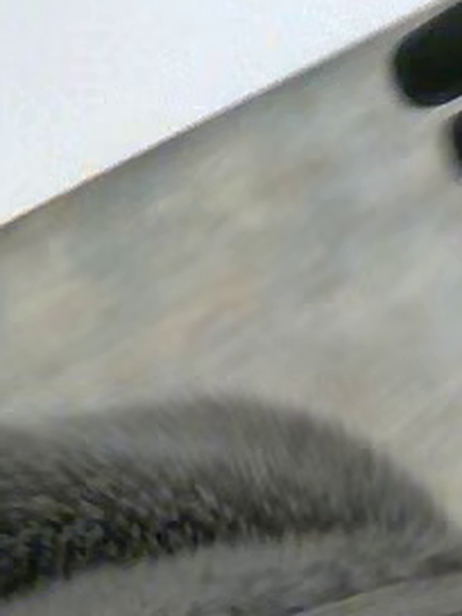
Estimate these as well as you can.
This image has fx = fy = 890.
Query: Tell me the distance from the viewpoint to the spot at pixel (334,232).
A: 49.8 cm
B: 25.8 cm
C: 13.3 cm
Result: A
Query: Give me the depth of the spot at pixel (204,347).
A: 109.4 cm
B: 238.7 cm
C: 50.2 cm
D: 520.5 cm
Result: C
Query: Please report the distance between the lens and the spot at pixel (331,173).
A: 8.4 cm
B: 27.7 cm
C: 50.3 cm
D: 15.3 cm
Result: C
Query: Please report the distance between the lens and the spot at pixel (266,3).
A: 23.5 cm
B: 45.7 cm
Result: B
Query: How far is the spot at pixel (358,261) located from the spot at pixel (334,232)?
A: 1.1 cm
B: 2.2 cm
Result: B
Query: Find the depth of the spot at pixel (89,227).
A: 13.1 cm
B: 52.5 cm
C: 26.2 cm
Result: B
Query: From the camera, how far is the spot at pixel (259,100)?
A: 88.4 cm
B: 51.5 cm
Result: B
